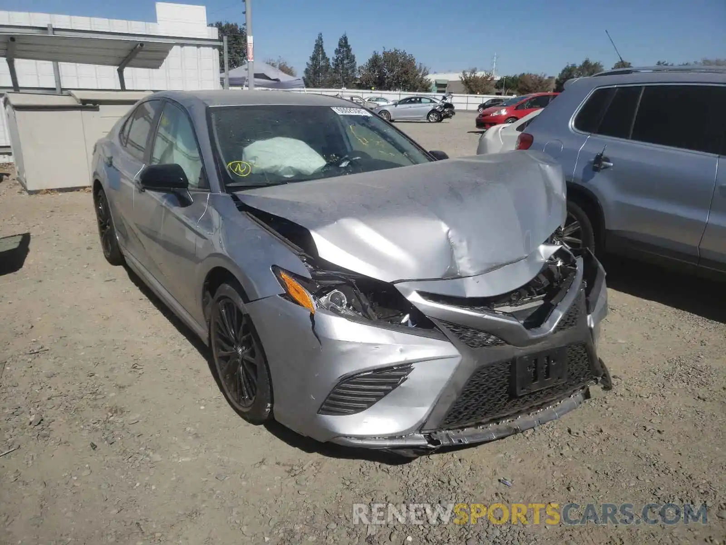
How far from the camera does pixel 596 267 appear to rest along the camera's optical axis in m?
3.07

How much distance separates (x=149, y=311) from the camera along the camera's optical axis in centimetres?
442

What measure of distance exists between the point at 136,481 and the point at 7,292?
3.06 m

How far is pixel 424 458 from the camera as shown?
274 centimetres

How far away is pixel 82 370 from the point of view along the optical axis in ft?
11.6

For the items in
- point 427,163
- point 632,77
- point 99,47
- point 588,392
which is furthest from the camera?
point 99,47

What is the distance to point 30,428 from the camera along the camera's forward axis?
2.93 m

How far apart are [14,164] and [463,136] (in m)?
15.3

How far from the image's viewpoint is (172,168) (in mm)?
3154

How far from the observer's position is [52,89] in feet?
45.2

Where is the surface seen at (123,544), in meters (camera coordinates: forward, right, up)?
(2.21, -0.93, -1.06)

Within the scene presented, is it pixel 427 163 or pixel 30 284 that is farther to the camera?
pixel 30 284

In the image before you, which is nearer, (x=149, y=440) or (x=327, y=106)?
(x=149, y=440)

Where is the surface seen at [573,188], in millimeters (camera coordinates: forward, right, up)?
(4930, 1829, 727)

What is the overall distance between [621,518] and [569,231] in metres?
2.91

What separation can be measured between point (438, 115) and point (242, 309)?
31439 mm

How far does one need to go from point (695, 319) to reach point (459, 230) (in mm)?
2829

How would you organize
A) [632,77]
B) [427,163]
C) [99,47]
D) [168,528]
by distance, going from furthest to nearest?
[99,47], [632,77], [427,163], [168,528]

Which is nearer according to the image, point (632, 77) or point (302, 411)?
point (302, 411)

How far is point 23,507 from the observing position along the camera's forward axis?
7.88 feet

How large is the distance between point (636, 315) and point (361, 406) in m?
2.97

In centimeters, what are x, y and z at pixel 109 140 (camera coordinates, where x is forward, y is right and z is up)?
(507, -226, 118)

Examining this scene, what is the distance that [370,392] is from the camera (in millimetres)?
2309
